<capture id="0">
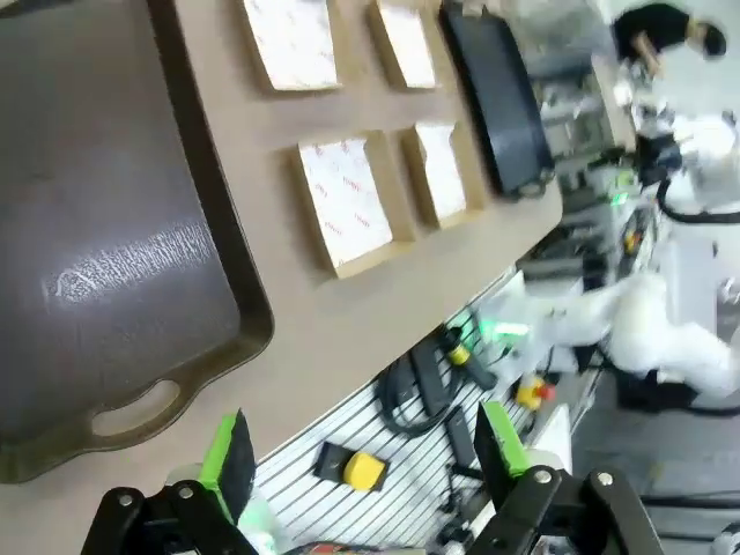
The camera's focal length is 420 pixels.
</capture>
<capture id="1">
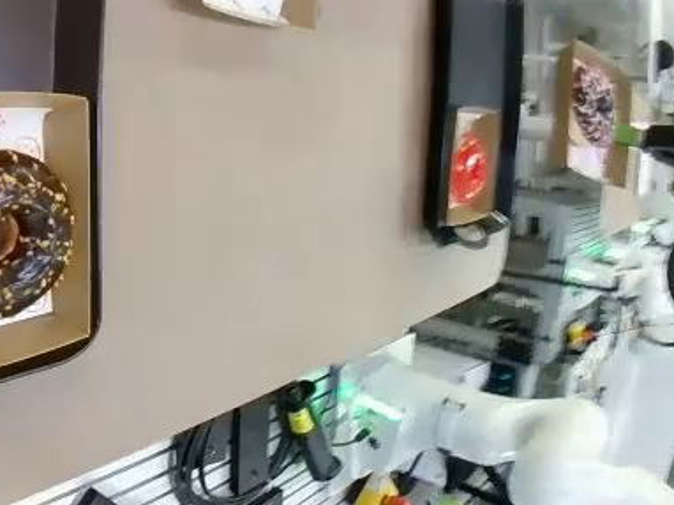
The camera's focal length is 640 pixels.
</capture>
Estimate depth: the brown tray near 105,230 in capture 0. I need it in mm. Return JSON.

{"value_mm": 284}

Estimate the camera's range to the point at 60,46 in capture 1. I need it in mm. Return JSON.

{"value_mm": 342}

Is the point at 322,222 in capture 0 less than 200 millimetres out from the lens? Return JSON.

{"value": false}

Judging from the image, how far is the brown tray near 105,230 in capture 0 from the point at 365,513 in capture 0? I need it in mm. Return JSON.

{"value_mm": 614}

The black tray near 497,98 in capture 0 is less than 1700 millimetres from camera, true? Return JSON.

{"value": true}

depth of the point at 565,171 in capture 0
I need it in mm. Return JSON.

{"value_mm": 2187}

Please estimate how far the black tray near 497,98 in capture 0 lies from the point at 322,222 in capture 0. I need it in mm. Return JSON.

{"value_mm": 510}

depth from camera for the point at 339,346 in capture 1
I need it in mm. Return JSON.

{"value_mm": 675}

